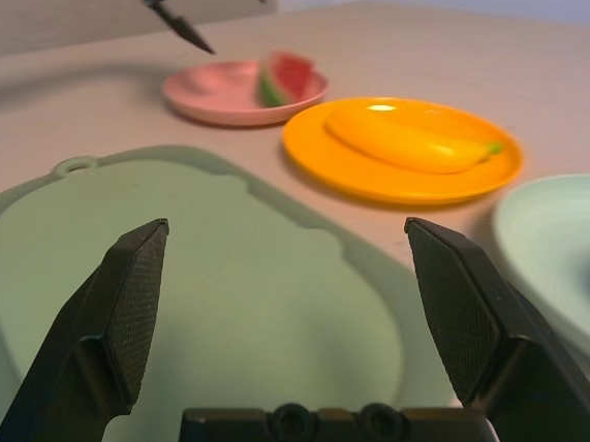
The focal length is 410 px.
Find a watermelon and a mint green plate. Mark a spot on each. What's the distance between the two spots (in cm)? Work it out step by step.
Watermelon: pixel (278, 90), depth ≈ 45.7 cm
Mint green plate: pixel (283, 309), depth ≈ 22.4 cm
Offset in the image plane ≈ 18.8 cm
Depth offset = 45.7 - 22.4 = 23.3 cm
Total distance = √(offset in the image plane² + depth offset²) = √(18.8² + 23.3²) = 29.9 cm
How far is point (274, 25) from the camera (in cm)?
81.0
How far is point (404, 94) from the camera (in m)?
0.489
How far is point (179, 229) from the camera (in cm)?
28.0
